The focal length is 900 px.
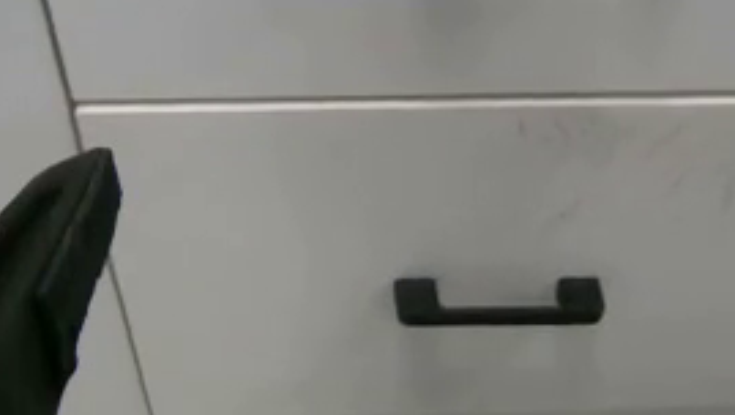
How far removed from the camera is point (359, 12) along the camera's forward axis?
0.331 metres

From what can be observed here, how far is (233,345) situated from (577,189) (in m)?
0.180

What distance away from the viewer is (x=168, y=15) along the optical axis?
32.6 centimetres

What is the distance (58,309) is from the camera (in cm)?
10.4

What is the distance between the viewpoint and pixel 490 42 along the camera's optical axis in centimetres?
34.2

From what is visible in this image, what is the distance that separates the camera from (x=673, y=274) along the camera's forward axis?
428mm

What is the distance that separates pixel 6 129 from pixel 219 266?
0.106 m

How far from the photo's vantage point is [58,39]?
333 mm

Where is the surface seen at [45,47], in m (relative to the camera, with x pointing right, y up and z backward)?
(-0.117, 0.058, -0.331)

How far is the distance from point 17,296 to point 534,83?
0.284 meters

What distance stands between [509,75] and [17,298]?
0.279 metres

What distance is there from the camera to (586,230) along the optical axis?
40.7 centimetres

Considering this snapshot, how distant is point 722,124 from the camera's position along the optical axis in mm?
374

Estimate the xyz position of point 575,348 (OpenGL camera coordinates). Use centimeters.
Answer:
(10.7, -7.2, -45.8)

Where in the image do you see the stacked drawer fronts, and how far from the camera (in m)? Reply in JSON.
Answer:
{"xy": [501, 296], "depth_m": 0.429}
